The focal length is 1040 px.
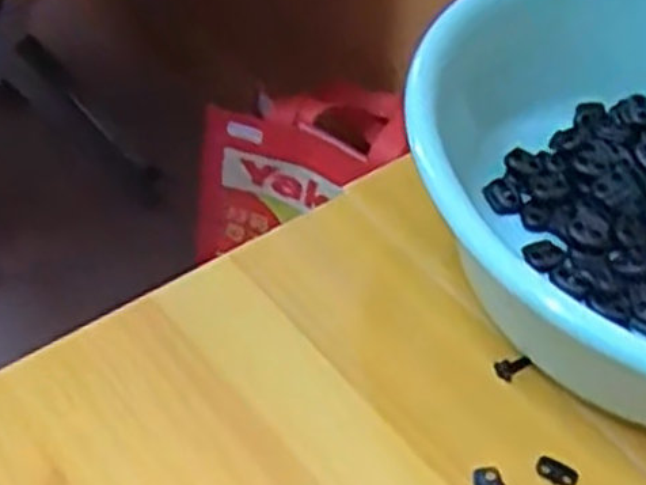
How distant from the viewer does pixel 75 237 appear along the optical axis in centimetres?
110.7

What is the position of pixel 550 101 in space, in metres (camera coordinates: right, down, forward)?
(0.129, -0.080, 0.609)

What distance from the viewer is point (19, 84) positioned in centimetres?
99.2

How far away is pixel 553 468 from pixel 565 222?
0.473 feet

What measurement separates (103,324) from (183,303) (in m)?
0.043

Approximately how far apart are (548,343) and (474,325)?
0.121 ft

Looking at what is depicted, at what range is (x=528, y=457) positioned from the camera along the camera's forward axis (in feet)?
1.556

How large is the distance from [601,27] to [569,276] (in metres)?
0.138

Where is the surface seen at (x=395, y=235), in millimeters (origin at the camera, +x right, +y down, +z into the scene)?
(38, -3, 557)

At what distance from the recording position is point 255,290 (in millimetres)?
536

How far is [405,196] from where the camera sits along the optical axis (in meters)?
0.566

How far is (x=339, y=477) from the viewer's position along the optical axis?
0.457 metres

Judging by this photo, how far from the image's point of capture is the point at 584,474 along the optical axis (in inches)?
18.57

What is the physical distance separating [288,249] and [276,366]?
0.076m

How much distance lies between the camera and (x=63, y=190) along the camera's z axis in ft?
3.561

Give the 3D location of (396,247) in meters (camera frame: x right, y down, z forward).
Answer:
(0.039, 0.003, 0.553)

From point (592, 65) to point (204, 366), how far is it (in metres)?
0.279

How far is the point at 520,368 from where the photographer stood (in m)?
0.506
